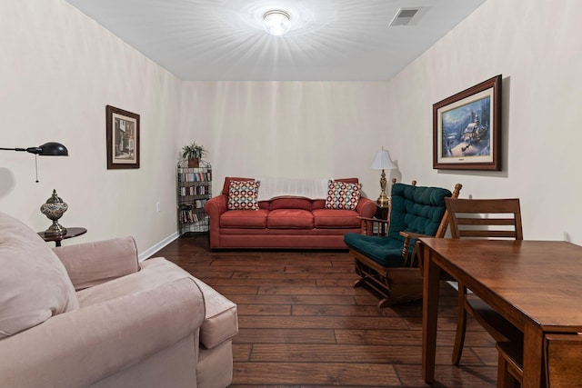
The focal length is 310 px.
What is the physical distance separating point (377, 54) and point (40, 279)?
3731 millimetres

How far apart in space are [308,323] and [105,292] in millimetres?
1326

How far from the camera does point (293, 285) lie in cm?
292

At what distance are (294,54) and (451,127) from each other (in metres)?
1.92

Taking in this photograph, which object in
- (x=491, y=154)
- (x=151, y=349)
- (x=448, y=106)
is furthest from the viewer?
(x=448, y=106)

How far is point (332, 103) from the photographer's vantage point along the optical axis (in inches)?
193

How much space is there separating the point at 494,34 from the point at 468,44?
0.34 m

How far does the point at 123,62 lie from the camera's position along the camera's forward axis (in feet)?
10.7

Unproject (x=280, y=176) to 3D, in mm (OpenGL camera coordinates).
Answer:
(-169, 279, -5004)

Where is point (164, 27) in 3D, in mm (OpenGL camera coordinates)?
(-1190, 1561, -2904)

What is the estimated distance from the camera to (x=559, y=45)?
1812 millimetres

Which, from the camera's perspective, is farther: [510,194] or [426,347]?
[510,194]

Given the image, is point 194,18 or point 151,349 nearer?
point 151,349

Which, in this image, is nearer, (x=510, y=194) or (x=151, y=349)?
(x=151, y=349)

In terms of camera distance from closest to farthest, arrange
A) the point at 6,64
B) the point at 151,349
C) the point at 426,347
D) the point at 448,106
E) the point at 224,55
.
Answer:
the point at 151,349, the point at 426,347, the point at 6,64, the point at 448,106, the point at 224,55

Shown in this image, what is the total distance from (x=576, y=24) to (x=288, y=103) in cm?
361

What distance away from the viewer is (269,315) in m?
2.34

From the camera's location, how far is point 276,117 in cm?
491

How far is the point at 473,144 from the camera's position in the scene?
2.60 meters

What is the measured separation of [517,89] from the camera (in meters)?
2.14

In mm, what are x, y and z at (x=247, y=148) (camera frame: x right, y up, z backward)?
(-692, 729, -4961)

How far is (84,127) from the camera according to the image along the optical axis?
269 centimetres

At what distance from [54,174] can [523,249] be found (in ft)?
10.2
